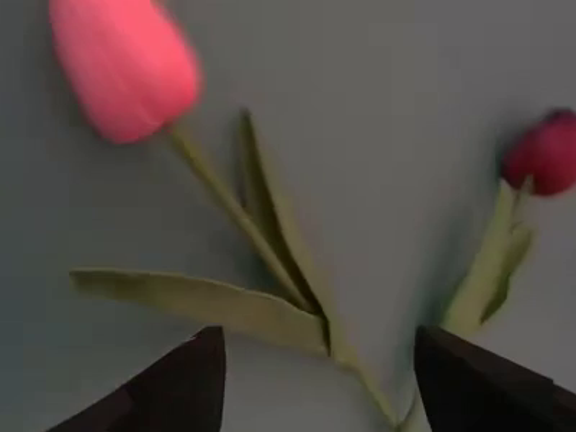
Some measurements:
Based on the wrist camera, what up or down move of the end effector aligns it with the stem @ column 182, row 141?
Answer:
up 1.7 inches
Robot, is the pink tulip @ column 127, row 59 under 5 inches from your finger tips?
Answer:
yes
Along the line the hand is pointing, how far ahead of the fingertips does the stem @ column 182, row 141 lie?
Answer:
~1.6 inches
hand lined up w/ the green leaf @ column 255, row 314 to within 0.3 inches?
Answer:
no
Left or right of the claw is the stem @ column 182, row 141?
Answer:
left
